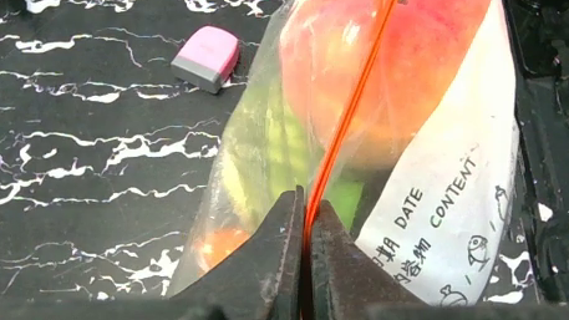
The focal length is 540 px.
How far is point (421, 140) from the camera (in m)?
0.16
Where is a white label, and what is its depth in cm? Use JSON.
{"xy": [431, 230], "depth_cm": 16.2}
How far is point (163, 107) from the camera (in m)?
0.46
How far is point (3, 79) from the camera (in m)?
0.47
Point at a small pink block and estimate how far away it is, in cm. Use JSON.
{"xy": [204, 62], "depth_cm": 45.4}
